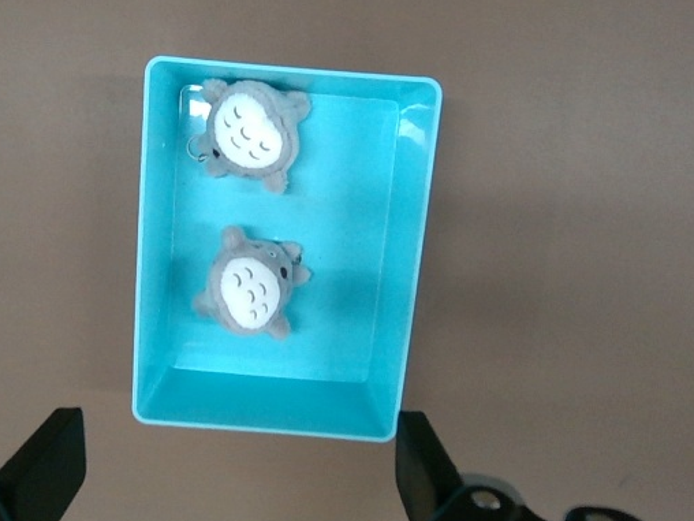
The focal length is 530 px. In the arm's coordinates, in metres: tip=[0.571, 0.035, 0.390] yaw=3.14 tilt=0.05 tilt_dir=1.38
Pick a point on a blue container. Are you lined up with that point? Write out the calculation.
Blue container: pixel (353, 204)
Going straight down, the gripper lands at: (266, 259)
Gap right in the picture ≈ 0.089 m
Gap up in the picture ≈ 0.045 m
Picture right, in the arm's axes = (cos(yaw), sin(yaw)) = (cos(3.14), sin(3.14)) = (-1.000, 0.002)
Picture up, in the arm's axes = (-sin(yaw), cos(yaw)) = (-0.002, -1.000)
Move = gap right * picture right + gap up * picture up = 0.089 * (-1.000, 0.002) + 0.045 * (-0.002, -1.000) = (-0.089, -0.045) m
Target = tip + move = (0.571, 0.035) + (-0.089, -0.045) = (0.482, -0.010) m
Length of the move = sqrt((-0.089)^2 + (-0.045)^2) = 0.100 m
Lined up (within 0.02 m)? 0.100 >= 0.02, so no
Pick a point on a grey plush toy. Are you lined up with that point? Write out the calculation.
Grey plush toy: pixel (256, 275)
Going straight down, the gripper lands at: (266, 259)
Gap right in the picture ≈ -0.010 m
Gap up in the picture ≈ -0.014 m
Picture right, in the arm's axes = (cos(yaw), sin(yaw)) = (cos(3.14), sin(3.14)) = (-1.000, 0.002)
Picture up, in the arm's axes = (-sin(yaw), cos(yaw)) = (-0.002, -1.000)
Move = gap right * picture right + gap up * picture up = -0.010 * (-1.000, 0.002) + (-0.014) * (-0.002, -1.000) = (0.010, 0.014) m
Target = tip + move = (0.571, 0.035) + (0.010, 0.014) = (0.581, 0.049) m
Length of the move = sqrt(0.010^2 + 0.014^2) = 0.017 m
Lined up (within 0.02 m)? 0.017 < 0.02, so yes
